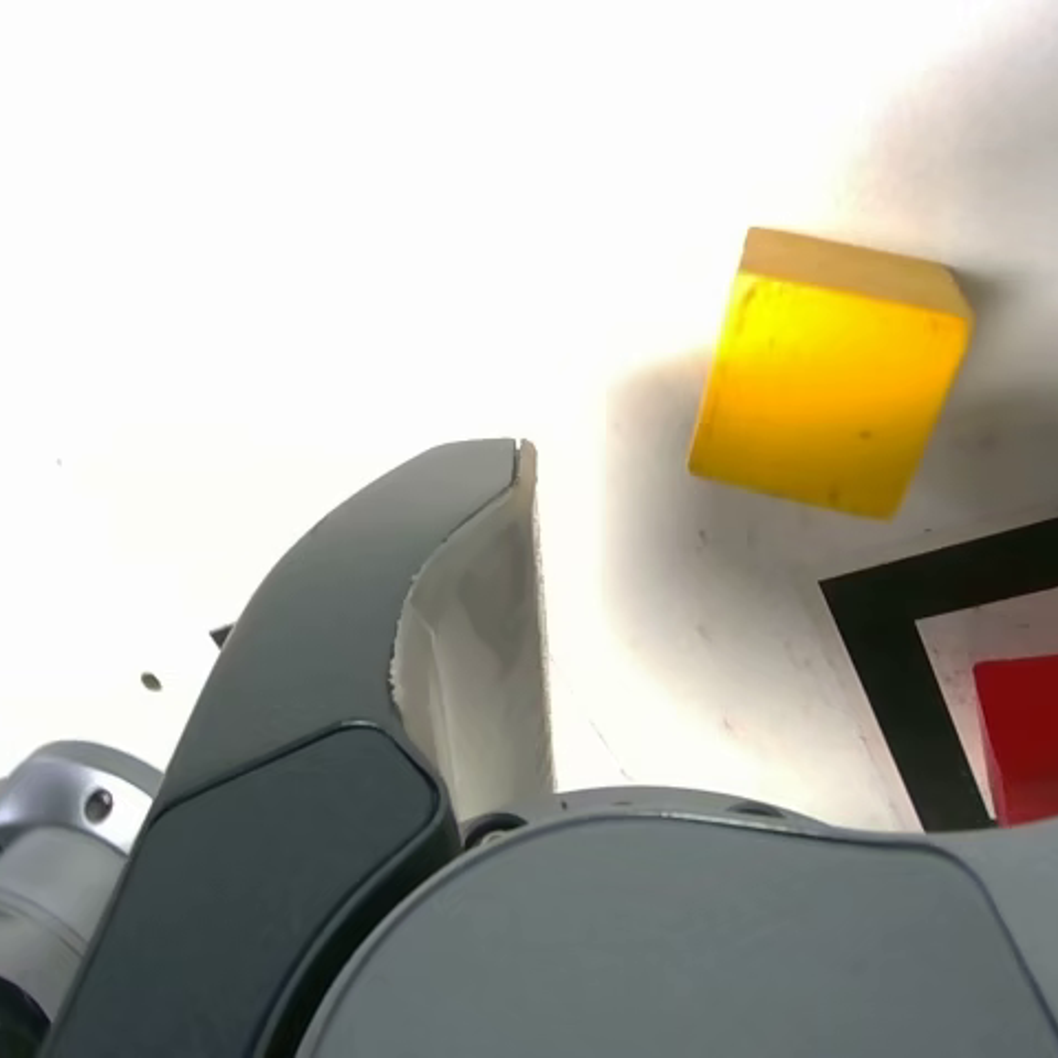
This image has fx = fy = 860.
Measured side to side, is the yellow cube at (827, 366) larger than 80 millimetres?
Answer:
no
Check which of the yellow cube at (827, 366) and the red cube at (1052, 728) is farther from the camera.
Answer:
The red cube, by depth.
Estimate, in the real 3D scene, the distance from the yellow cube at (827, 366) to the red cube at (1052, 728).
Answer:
roughly 10.6 centimetres
